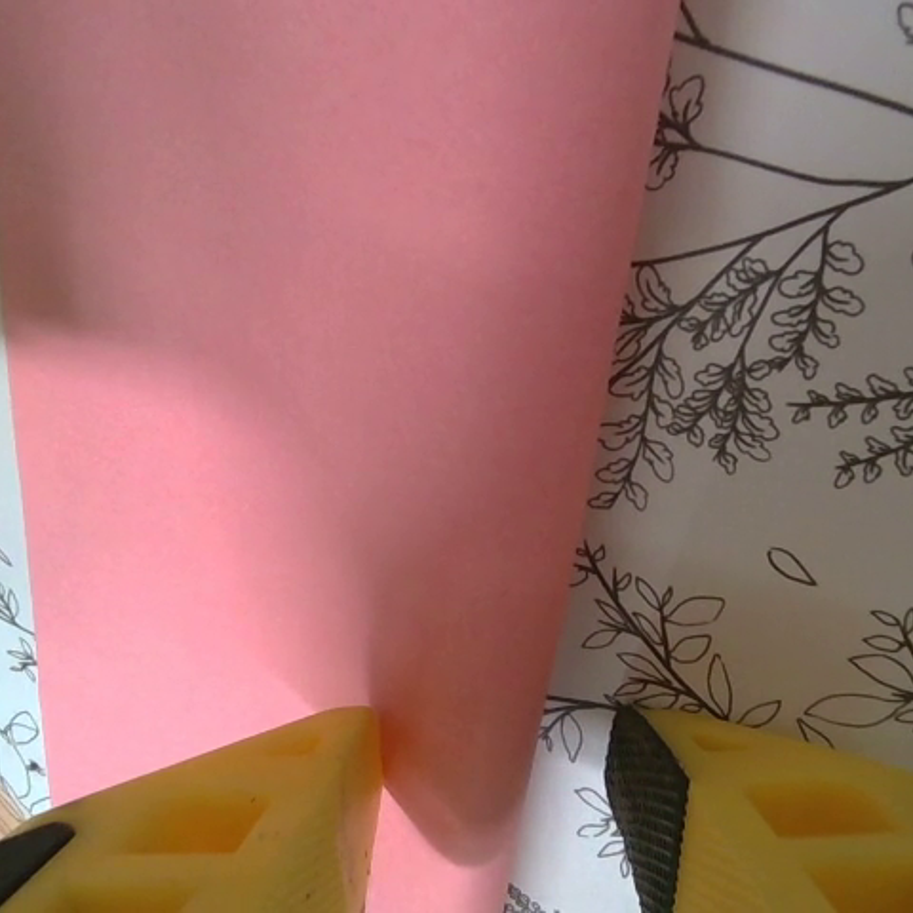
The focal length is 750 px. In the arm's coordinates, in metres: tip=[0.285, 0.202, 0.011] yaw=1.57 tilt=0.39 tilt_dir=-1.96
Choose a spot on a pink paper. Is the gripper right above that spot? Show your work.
Pink paper: pixel (318, 236)
Spot straight below the gripper: (511, 735)
Error right in the picture: about -0.022 m
Error up in the picture: about 0.060 m
Picture right, in the arm's axes = (cos(yaw), sin(yaw)) = (cos(1.57), sin(1.57)) = (0.001, 1.000)
Picture up, in the arm's axes = (-sin(yaw), cos(yaw)) = (-1.000, 0.001)
Move = error right * picture right + error up * picture up = -0.022 * (0.001, 1.000) + 0.060 * (-1.000, 0.001) = (-0.060, -0.022) m
New position = tip + move = (0.285, 0.202) + (-0.060, -0.022) = (0.225, 0.180) m
Distance to move = sqrt((-0.060)^2 + (-0.022)^2) = 0.064 m
Lined up (within 0.02 m)? 0.064 >= 0.02, so no
